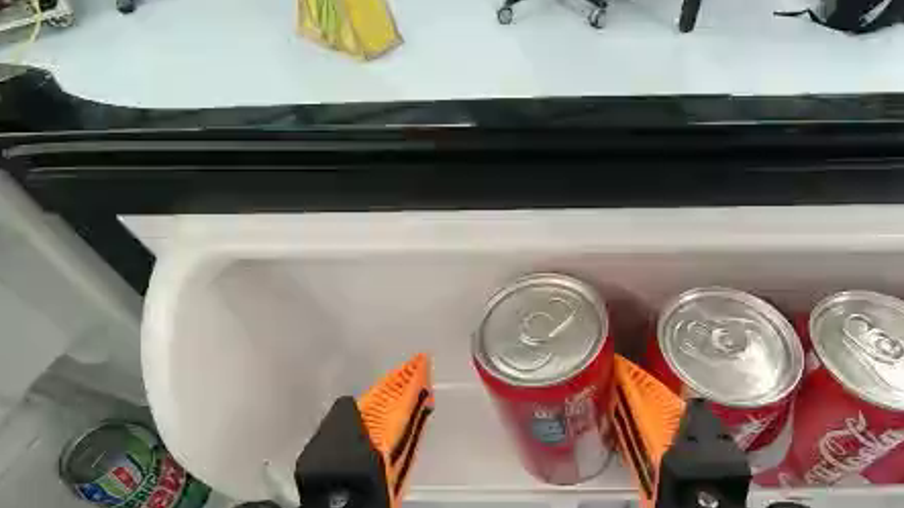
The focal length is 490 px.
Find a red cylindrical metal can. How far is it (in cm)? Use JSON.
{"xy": [543, 343], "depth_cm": 18.1}
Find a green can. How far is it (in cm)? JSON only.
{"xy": [117, 466], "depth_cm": 36.8}
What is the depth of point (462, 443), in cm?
25.5
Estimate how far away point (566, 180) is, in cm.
17.6
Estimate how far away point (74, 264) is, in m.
0.21
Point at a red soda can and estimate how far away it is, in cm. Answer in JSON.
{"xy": [725, 347], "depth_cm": 19.0}
